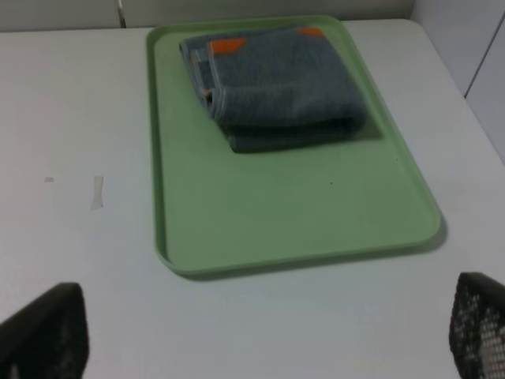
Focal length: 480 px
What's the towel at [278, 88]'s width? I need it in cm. 16.9 centimetres
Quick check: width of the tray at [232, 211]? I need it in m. 0.267 metres
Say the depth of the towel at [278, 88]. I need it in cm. 50.4 centimetres
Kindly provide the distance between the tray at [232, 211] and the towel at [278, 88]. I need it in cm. 14.1 centimetres
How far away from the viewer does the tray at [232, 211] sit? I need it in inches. 18.2 inches
